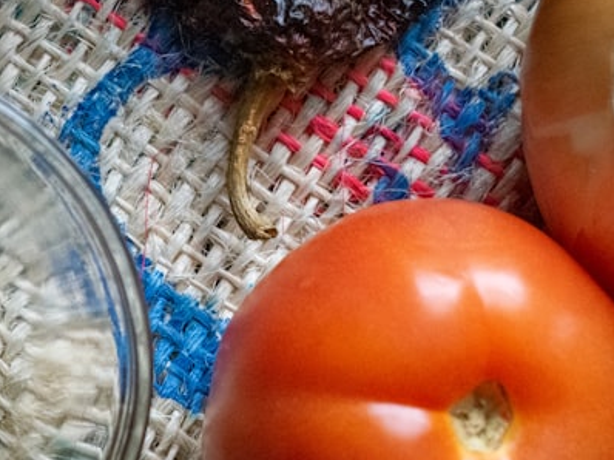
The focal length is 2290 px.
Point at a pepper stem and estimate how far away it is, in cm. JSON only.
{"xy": [242, 147], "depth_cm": 39.6}
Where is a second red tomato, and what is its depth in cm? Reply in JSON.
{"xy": [426, 425], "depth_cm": 35.8}
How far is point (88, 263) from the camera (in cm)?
38.0
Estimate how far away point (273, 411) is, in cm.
36.5
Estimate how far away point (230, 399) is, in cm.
37.3
